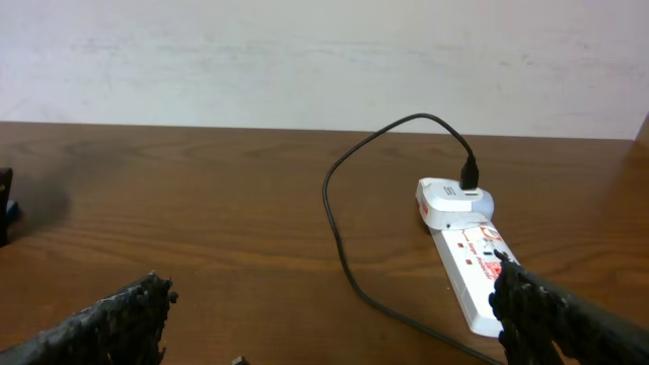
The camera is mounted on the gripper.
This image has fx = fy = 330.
The lateral move that lines the hand up with the white adapter located at column 456, row 209 is 135 mm right.
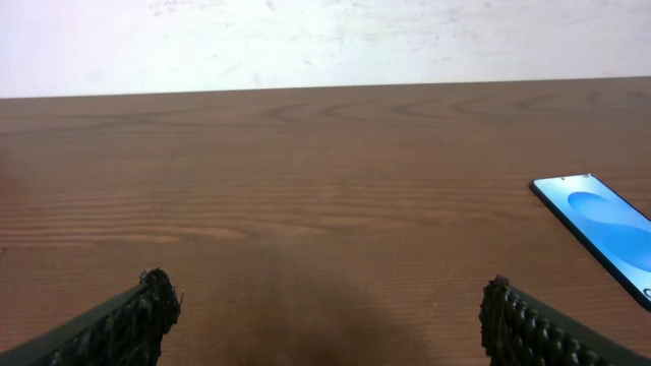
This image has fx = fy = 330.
The lateral move that lines the hand up with the phone located at column 604, row 222 is 252 mm right.
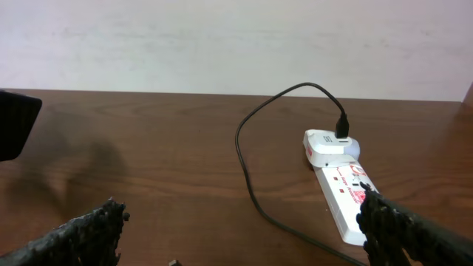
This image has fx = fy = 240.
The lateral move that lines the hand up with the phone located at column 20, row 106 is 206 mm left.
